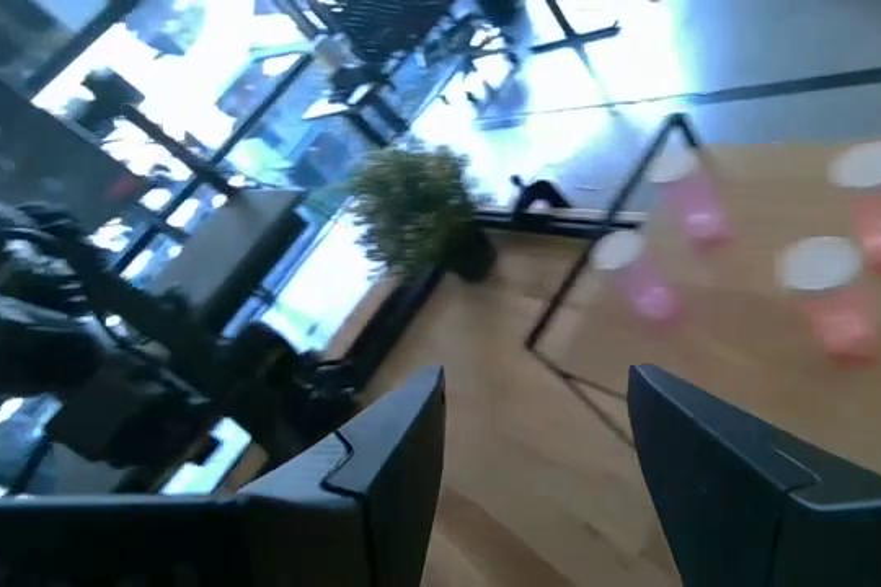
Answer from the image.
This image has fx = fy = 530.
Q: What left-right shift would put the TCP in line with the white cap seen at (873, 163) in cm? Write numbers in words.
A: Fifteen centimetres to the right.
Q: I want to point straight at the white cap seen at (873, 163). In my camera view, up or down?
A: Up.
